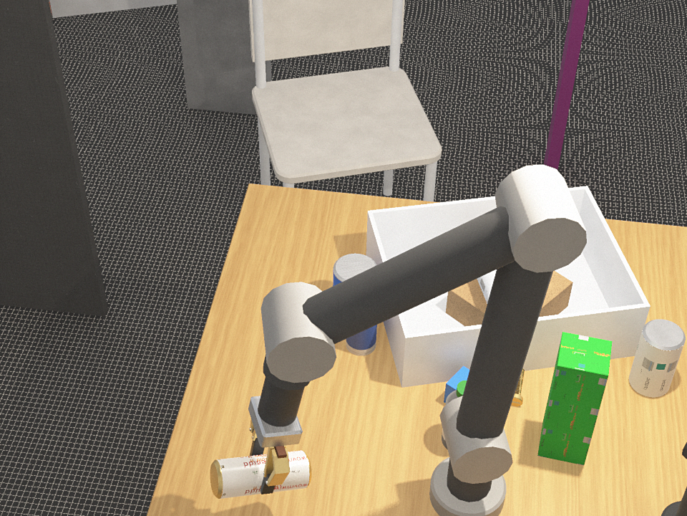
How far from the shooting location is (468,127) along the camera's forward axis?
3.73 m

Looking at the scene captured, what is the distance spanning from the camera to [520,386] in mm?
1802

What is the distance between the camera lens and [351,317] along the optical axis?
4.380 ft

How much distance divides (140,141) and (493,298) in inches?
97.35

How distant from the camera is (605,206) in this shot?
344.9 centimetres

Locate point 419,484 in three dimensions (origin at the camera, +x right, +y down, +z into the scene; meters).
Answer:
(0.114, 0.340, 1.683)

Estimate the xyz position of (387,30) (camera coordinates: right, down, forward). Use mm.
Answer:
(120, -621, 3067)

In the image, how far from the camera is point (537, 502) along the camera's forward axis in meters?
1.66

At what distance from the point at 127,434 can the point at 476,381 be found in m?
1.55

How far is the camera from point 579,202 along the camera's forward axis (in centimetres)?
201.6

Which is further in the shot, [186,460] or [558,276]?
[558,276]

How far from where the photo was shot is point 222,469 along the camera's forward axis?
1.52 m

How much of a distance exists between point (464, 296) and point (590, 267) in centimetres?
28.1

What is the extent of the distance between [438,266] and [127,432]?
1.70 meters

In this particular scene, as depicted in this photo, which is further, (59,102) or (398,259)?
(59,102)

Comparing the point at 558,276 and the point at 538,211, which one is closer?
the point at 538,211

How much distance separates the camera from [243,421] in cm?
176.4
